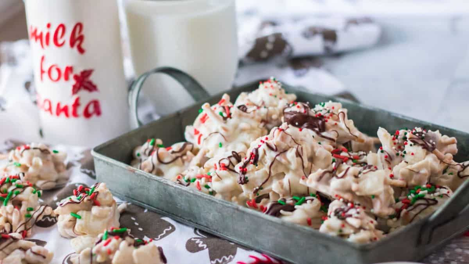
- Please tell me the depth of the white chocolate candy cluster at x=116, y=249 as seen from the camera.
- 0.47 metres.
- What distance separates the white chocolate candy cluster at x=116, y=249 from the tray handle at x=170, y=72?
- 0.21 metres.
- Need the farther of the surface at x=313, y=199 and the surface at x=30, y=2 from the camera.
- The surface at x=30, y=2.
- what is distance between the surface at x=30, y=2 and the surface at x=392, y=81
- 0.36 metres.
